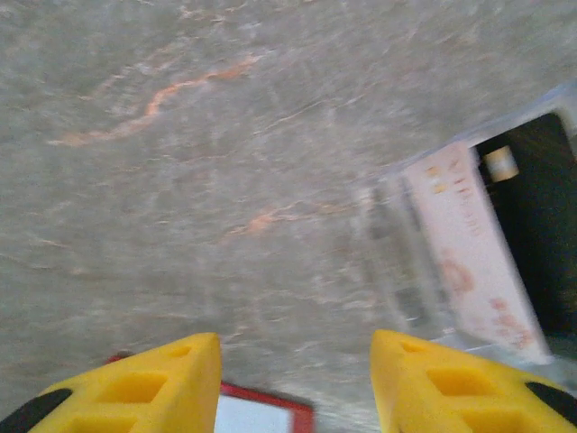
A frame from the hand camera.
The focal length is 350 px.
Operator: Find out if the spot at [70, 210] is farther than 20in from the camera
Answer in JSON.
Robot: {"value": false}
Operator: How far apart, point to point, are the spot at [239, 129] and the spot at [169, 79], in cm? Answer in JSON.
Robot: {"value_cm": 6.4}
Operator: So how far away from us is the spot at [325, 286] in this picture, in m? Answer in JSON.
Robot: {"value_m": 0.219}
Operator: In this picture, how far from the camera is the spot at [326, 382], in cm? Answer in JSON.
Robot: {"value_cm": 22.2}
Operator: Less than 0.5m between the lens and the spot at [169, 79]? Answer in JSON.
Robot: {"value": true}
